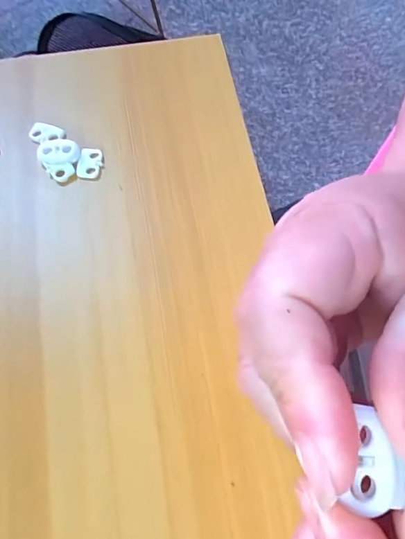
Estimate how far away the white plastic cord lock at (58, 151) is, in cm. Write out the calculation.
Edge pixels: (36, 151), (80, 151)
True size: about 2.4 cm
Size in pixels = 80 - 36 = 44 px
Focal length: about 420 px
Depth = focal length * true size / size in pixels = 420 * 2.4 / 44 = 22.9 cm
